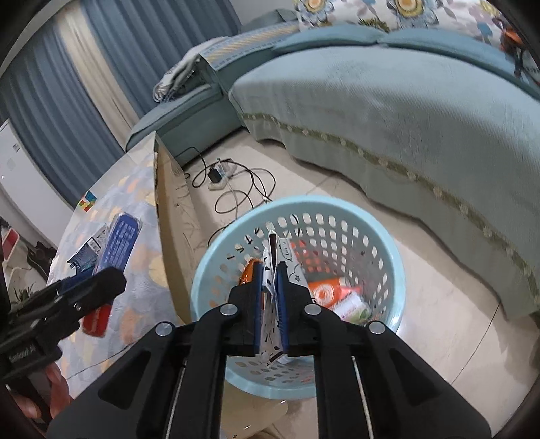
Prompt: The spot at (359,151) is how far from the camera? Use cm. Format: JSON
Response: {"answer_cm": 54.1}

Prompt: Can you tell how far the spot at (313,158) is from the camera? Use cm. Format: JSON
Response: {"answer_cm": 78.8}

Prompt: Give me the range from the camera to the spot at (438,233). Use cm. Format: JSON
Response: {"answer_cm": 43.4}

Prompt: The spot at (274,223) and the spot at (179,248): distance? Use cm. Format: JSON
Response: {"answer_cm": 19.9}

